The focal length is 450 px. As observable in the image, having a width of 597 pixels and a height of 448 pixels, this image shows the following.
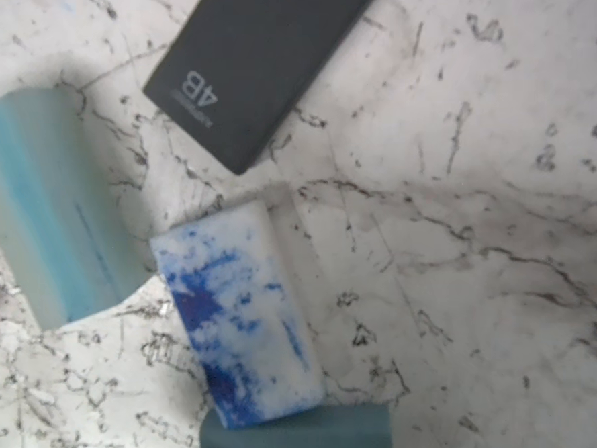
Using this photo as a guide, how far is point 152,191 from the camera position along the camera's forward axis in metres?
0.104

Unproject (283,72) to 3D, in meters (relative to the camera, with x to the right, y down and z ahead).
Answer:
(-0.003, -0.027, 0.088)

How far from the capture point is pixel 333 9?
8.6 centimetres

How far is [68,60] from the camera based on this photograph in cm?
10.0

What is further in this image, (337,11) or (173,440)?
(173,440)

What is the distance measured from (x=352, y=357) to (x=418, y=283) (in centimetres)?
2.3

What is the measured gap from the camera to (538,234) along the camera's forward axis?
0.315 ft

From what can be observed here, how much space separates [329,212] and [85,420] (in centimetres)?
8.3

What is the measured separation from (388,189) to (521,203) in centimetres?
2.8

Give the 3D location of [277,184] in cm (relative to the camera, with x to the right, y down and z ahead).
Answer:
(-0.5, -0.8, 10.1)

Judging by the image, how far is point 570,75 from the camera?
0.293ft

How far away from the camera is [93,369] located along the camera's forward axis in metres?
0.116

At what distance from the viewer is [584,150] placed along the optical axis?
0.301 ft

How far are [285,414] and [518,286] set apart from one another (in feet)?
0.190

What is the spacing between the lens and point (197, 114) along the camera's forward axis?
0.295 feet

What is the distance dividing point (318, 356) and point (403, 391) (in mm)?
22

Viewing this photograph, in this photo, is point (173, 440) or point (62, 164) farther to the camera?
point (173, 440)

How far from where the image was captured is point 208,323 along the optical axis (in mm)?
98

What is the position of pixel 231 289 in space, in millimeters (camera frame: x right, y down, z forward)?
(-14, 13, 96)
